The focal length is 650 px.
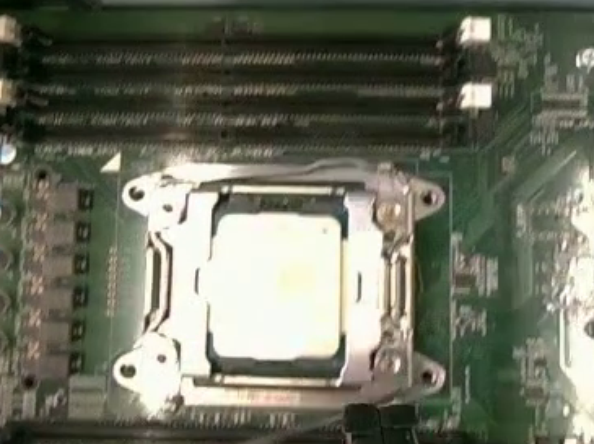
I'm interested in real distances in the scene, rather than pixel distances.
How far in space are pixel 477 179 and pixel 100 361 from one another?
13.3cm

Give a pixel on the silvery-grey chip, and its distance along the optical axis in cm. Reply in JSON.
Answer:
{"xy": [275, 285], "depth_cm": 19.9}

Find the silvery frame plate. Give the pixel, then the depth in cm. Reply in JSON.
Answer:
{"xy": [391, 275], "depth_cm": 19.8}

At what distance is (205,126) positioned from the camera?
21.1cm

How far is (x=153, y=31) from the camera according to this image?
0.214 meters

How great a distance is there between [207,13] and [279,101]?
39mm

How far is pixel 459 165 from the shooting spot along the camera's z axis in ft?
0.670

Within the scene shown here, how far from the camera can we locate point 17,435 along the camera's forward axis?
207mm

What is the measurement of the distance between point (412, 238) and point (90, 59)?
0.120 m

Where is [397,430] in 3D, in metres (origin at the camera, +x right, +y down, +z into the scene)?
(0.022, 0.045, 0.141)

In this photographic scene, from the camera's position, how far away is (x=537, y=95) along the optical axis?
20.3 centimetres

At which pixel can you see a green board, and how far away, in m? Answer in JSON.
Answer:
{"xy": [588, 262], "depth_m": 0.199}

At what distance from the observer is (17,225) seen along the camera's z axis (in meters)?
0.215

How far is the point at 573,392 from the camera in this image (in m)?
0.197

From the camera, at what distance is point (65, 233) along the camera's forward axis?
0.677ft

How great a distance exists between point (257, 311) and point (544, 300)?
0.089 meters

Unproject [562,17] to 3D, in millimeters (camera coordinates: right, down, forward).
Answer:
(88, -68, 204)
